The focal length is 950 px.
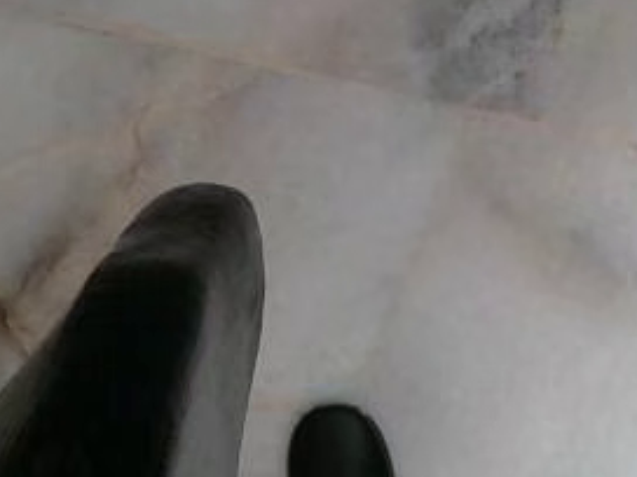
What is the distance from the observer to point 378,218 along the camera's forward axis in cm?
67.9

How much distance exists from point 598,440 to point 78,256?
389 mm

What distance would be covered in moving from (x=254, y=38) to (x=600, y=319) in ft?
1.057

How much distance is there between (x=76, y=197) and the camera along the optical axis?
27.55 inches

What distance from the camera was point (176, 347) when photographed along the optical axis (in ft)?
0.219

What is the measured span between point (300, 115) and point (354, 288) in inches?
5.22

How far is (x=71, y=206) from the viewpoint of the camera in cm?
70.0

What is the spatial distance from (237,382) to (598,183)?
61.8 centimetres

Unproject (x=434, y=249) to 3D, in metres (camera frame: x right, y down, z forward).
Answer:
(0.083, 0.007, 0.673)

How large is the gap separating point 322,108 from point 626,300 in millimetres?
255

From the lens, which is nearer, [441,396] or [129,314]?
[129,314]

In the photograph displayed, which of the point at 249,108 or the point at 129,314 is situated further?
the point at 249,108

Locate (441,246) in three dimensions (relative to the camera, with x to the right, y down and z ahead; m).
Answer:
(0.088, 0.005, 0.673)

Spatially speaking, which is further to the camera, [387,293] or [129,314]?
[387,293]

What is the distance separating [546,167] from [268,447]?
27.9 cm

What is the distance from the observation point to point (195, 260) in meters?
0.077

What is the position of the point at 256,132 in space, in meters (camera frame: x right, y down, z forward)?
(-0.046, -0.079, 0.693)

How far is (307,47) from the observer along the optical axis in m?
0.695

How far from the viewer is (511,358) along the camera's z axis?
662 mm

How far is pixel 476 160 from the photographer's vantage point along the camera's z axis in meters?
0.676

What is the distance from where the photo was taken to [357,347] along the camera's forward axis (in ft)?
2.205
